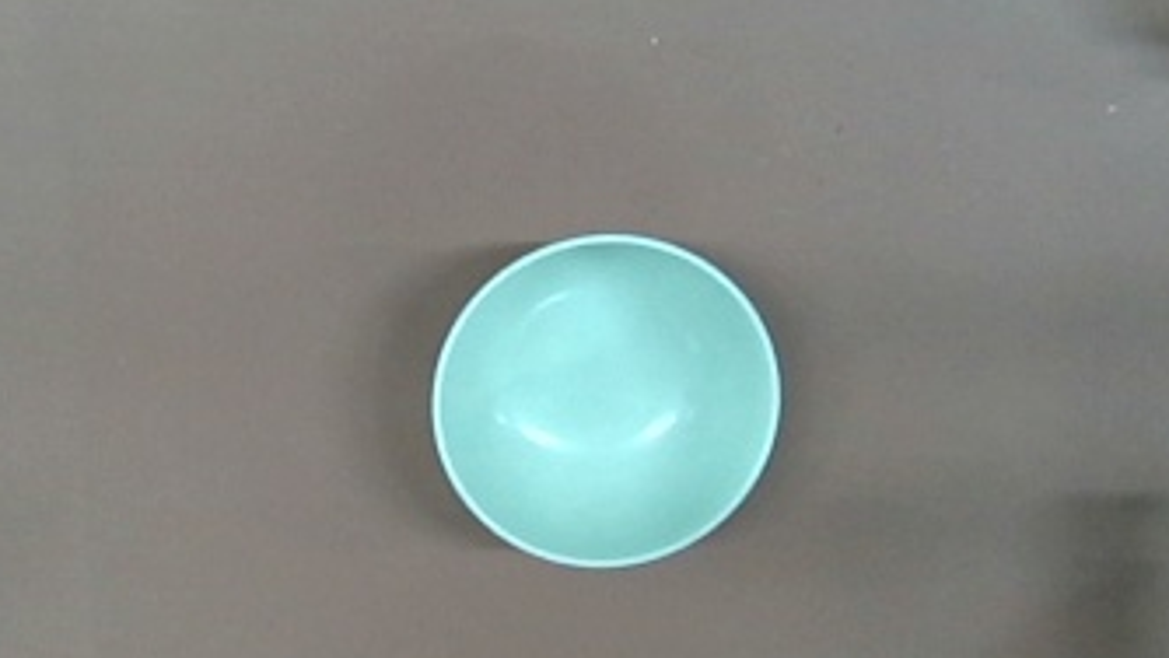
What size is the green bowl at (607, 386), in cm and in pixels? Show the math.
Actual size ≈ 13.8 cm
Edges: (435, 400), (782, 400)
Size in pixels = 782 − 435 = 347 px
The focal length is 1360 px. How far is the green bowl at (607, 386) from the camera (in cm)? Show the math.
Distance = focal length × actual size ÷ size in pixels = 1360 × 13.8 ÷ 347 = 54.1 cm
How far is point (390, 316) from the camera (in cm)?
57.3
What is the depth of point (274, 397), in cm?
58.2
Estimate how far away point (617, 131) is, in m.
0.553
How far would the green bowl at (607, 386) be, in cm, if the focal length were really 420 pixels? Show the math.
Distance = focal length × actual size ÷ size in pixels = 420 × 13.8 ÷ 347 = 16.7 cm
